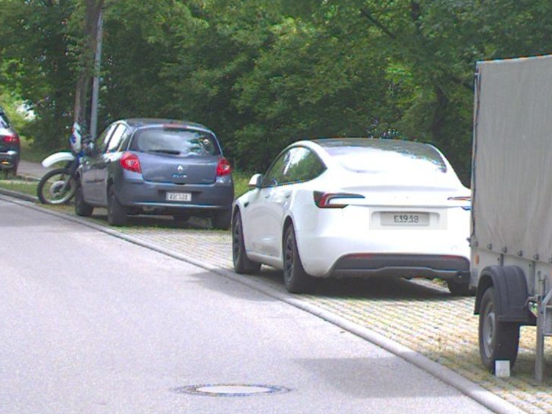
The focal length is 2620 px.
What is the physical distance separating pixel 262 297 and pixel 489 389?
8712 millimetres

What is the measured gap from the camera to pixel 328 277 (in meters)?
24.2

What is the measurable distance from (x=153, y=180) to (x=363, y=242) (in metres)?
12.2

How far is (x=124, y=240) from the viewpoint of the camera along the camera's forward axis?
33622mm

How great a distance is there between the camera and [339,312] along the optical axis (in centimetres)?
2208

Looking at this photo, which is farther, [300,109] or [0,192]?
[300,109]

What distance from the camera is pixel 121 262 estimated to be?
96.2ft

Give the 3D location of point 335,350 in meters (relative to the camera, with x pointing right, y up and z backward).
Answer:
(0.43, -1.03, -18.87)

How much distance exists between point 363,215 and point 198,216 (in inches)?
501

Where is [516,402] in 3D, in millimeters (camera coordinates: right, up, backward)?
(1413, -1140, -15346)

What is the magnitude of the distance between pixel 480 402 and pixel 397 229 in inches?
323

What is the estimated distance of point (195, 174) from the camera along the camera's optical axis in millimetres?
35771

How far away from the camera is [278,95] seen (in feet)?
165

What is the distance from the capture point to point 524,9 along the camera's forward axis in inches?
1246

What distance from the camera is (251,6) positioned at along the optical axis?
43.1 meters

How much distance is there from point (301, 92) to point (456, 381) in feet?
110

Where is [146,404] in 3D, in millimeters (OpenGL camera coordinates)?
(-761, -1153, -15452)

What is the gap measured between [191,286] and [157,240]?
7563mm

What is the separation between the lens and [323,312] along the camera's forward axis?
22.6 metres
